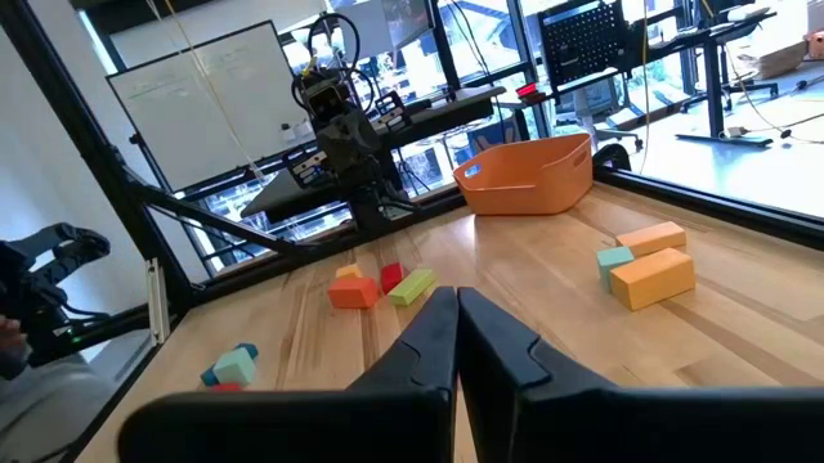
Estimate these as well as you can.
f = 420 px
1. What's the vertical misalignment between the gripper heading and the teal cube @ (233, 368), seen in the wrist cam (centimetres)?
Down: 23.5 cm.
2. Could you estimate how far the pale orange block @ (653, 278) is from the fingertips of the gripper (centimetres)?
Approximately 30.7 cm.
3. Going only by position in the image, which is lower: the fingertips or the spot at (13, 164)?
The fingertips.
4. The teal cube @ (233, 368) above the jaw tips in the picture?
No.
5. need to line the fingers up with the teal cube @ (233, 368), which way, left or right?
Left.
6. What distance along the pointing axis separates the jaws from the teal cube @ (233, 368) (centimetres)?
Approximately 26.8 cm.
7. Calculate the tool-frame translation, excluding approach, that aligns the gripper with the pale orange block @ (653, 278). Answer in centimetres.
Right: 18.5 cm / down: 10.4 cm.
